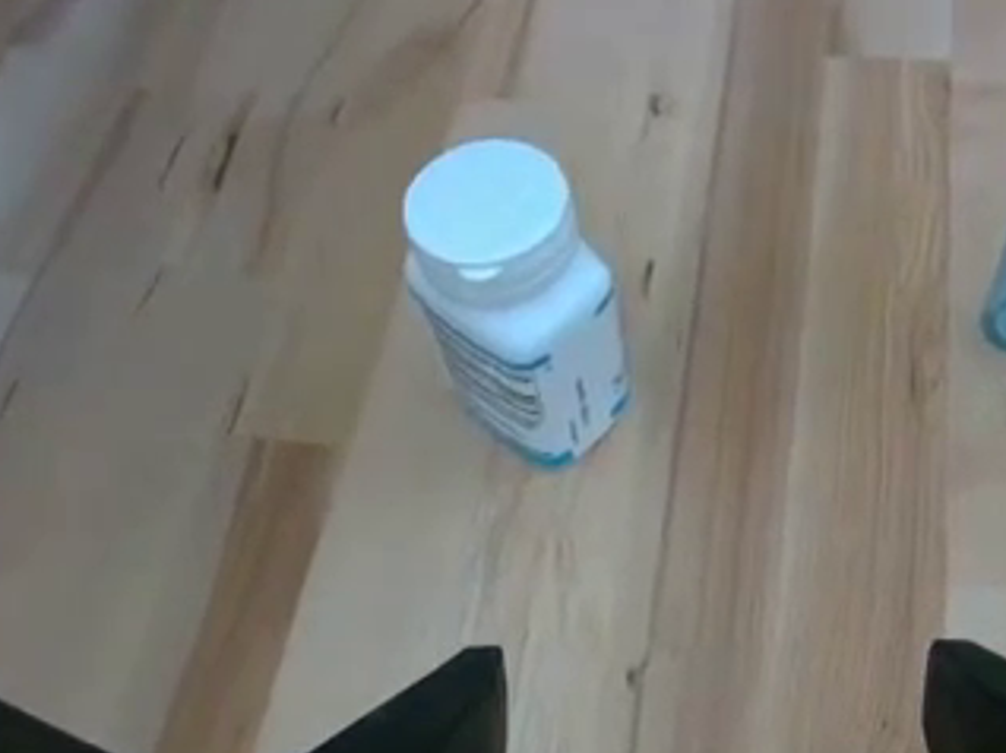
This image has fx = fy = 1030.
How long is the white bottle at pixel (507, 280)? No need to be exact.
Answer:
9 centimetres.
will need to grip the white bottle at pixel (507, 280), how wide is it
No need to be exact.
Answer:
It's about 5 centimetres across.
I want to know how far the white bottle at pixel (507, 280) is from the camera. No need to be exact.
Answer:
The depth is 23 centimetres.
